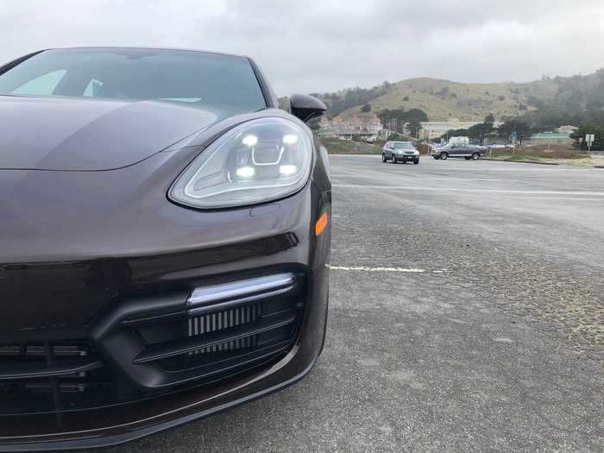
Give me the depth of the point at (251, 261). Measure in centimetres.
183.9
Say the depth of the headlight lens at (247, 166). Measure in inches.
79.9
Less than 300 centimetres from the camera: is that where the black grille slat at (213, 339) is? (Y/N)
Y.
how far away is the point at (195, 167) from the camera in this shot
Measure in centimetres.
195.6
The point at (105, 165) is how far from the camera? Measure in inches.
74.9
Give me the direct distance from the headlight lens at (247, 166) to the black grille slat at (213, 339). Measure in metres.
0.556
